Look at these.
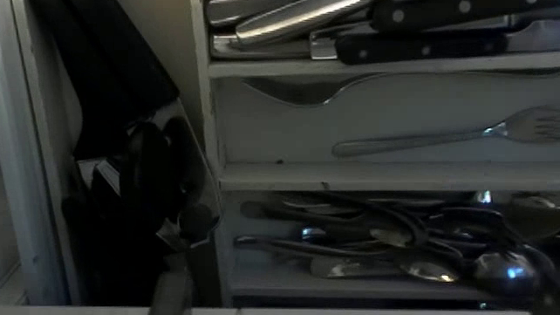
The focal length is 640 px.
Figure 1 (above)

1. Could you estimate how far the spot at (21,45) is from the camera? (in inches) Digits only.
16.2
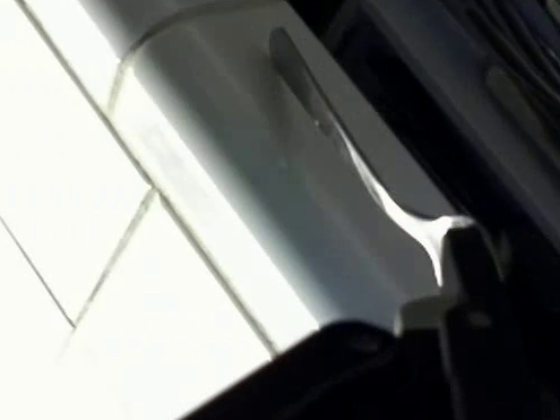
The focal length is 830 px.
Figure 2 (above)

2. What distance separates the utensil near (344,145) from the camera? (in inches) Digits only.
8.8
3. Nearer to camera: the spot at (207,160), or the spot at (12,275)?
spot at (207,160)
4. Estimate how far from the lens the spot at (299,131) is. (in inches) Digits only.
9.2
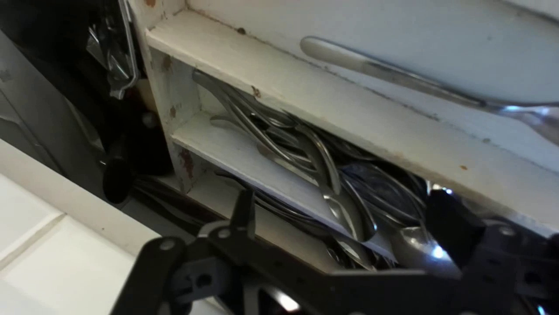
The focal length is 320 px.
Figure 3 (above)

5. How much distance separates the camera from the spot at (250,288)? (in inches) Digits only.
3.8
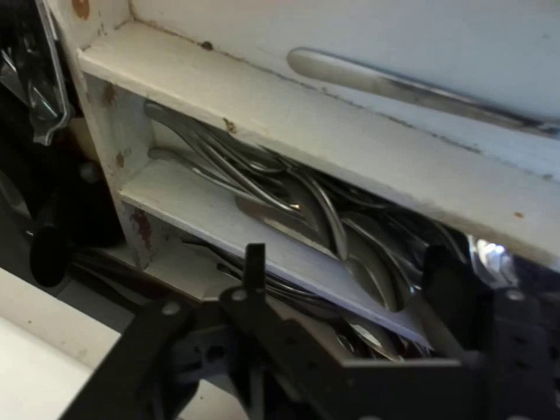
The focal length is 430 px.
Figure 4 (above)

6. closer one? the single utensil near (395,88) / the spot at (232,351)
spot at (232,351)
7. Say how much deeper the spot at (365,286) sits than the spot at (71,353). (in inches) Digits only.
2.1
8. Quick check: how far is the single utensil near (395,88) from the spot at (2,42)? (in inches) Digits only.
6.3
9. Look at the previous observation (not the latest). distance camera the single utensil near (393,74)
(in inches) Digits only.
6.3
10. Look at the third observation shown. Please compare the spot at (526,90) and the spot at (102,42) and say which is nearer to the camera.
spot at (526,90)
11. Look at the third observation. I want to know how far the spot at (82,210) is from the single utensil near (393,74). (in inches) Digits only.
6.9
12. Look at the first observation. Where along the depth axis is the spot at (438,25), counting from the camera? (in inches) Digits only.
15.6
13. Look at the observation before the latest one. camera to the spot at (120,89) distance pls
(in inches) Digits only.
7.4
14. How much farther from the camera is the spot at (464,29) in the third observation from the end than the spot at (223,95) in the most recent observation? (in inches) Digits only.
7.4
